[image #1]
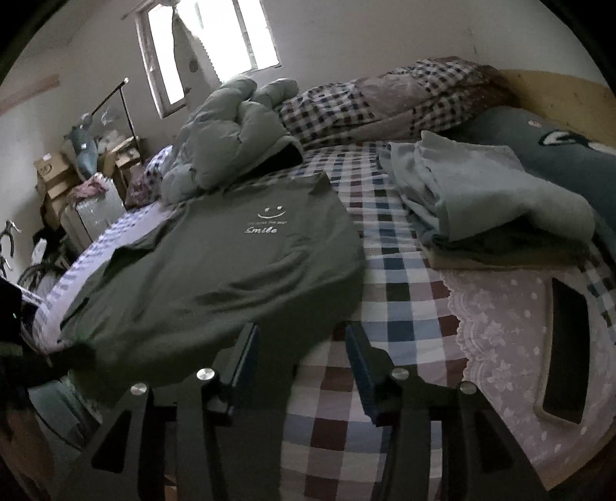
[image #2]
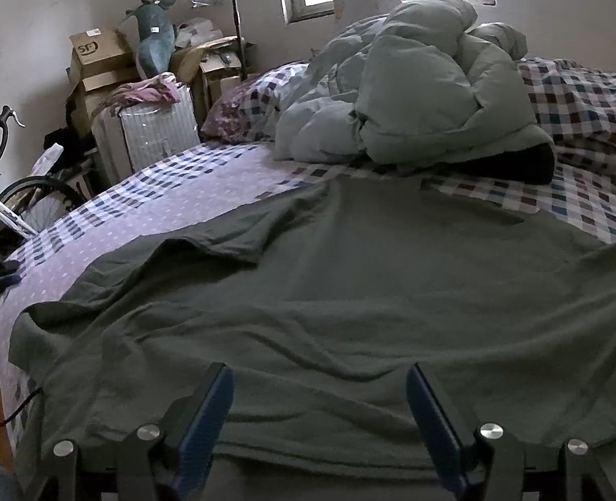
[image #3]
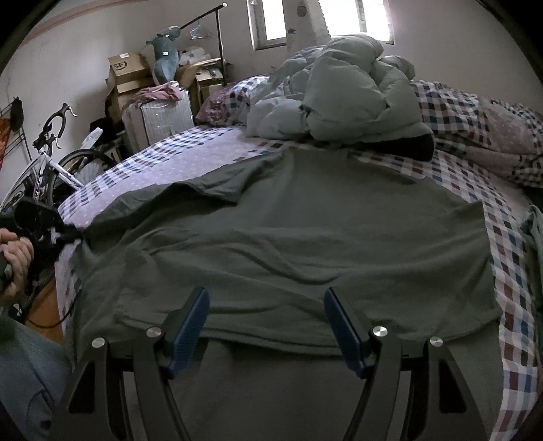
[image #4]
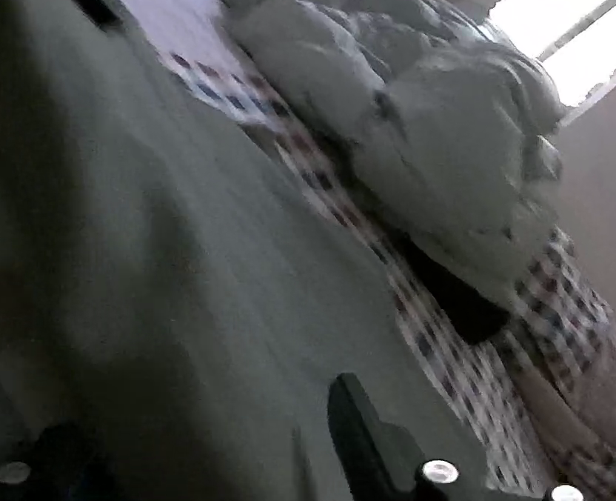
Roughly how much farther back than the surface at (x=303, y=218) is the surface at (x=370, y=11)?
14.2 in.
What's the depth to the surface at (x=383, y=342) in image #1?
7.5 in.
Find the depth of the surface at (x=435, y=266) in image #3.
6.2 in.
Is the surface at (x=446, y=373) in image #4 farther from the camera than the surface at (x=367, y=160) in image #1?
Nope.
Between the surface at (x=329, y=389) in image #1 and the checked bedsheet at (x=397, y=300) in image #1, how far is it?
4.4 in.
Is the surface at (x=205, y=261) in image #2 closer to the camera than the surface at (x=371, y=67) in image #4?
Yep.
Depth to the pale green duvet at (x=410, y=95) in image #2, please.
15.6 in.
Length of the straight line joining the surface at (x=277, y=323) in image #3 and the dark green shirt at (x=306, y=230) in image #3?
4.5 in.
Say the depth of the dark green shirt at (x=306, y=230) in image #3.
8.7 in.
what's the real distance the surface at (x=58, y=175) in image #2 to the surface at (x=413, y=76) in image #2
64.7 in.
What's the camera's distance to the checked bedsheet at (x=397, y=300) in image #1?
8.7 in.
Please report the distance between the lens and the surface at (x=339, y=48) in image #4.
21.2 in.
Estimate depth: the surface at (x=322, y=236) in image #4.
12.6 in.
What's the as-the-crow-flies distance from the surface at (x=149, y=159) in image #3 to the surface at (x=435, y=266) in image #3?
30.8 in.
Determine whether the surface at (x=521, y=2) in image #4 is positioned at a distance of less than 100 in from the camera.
Yep.
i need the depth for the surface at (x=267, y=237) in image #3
8.1 in.
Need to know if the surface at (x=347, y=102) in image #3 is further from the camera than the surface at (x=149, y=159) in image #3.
Nope.
